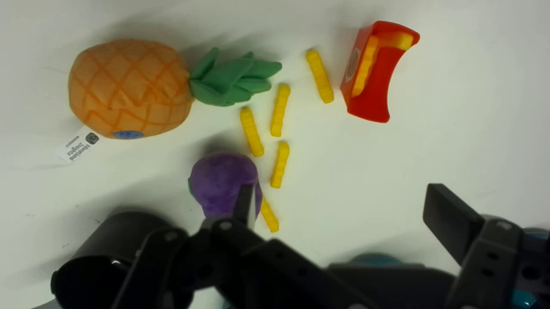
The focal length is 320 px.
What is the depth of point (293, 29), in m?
0.295
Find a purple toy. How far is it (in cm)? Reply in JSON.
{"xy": [223, 176], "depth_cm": 29.8}
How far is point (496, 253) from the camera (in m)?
0.092
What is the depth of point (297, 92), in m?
0.320
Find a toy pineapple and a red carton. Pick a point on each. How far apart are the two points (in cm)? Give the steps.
Toy pineapple: pixel (131, 88), depth ≈ 23.9 cm
Red carton: pixel (378, 100), depth ≈ 26.9 cm
Offset across the image ≈ 19.7 cm
Depth offset = 26.9 − 23.9 = 3.0 cm
Total distance = √(offset across the image² + depth offset²) = √(19.7² + 3.0²) = 19.9 cm
